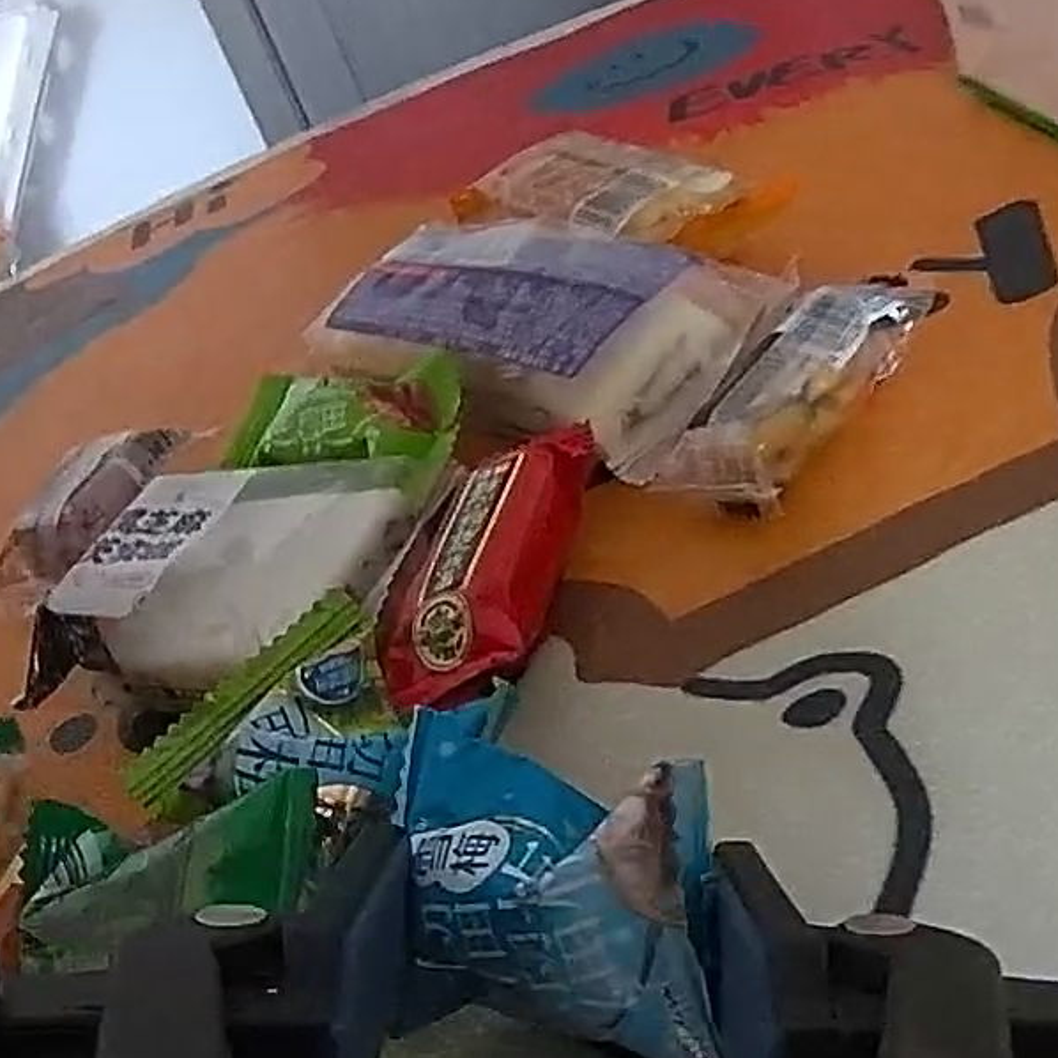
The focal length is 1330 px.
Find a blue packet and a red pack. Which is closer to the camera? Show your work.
Blue packet: at (561, 910), depth ≈ 12.8 cm
Red pack: at (473, 598), depth ≈ 22.0 cm
Comparison: 12.8 < 22.0
Answer: blue packet
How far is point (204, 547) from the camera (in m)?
0.248
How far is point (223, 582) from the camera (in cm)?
24.1
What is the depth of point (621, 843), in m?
0.130
